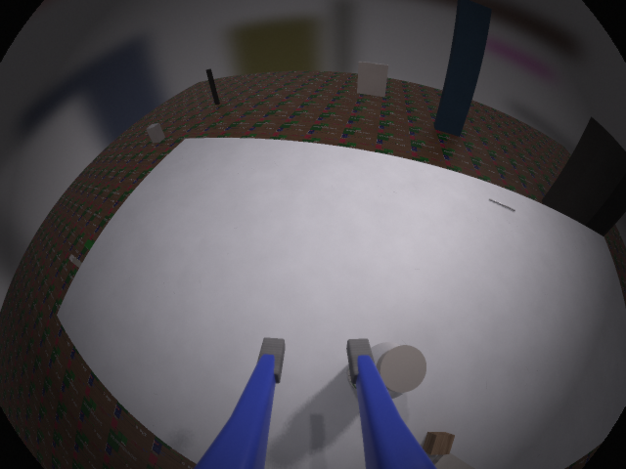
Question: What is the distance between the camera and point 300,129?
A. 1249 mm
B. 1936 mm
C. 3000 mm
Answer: B.

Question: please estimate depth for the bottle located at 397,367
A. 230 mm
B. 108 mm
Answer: B.

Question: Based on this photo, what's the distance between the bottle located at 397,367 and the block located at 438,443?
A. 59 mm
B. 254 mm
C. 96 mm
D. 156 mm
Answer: D.

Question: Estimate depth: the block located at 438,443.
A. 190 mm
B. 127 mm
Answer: B.

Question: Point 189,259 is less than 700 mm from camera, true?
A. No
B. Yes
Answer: B.

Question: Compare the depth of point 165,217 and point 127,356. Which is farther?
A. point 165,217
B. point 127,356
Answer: A.

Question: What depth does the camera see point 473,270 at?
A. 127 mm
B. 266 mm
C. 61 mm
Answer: B.

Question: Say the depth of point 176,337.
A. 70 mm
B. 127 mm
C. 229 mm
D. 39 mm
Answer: C.

